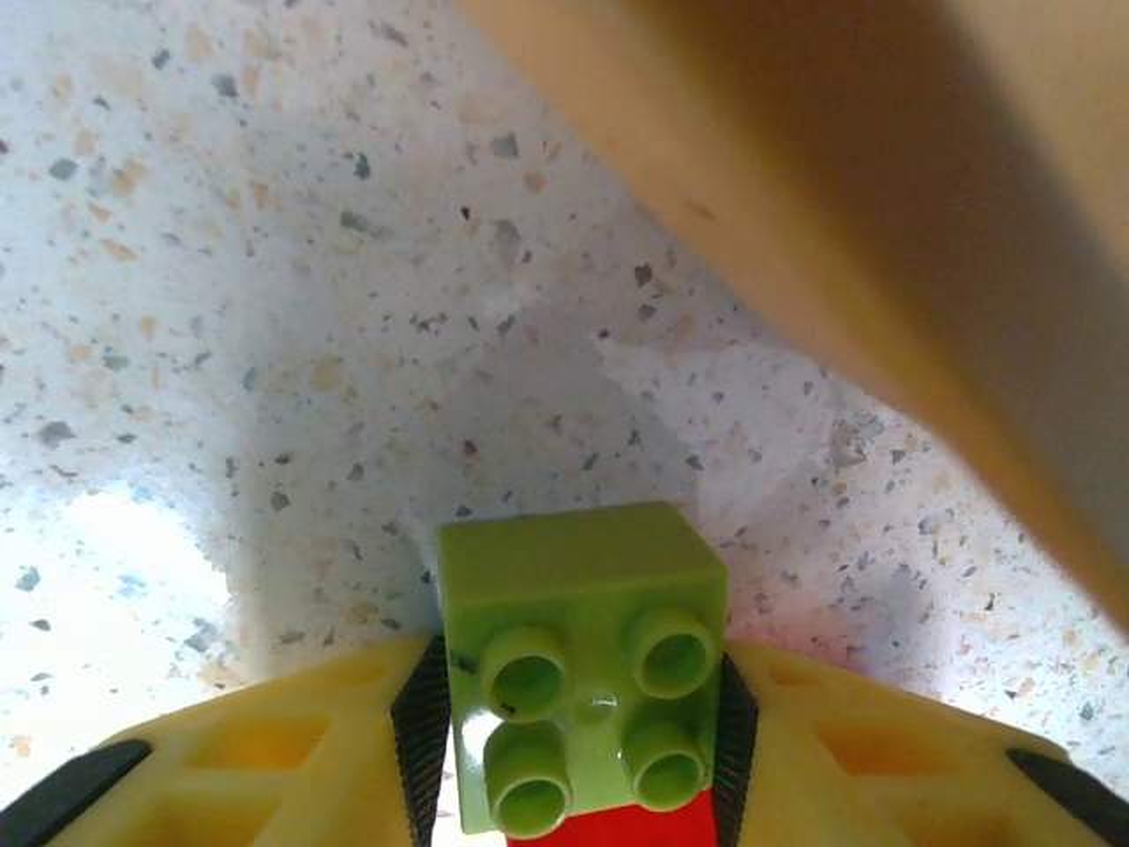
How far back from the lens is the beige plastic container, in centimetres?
8.5
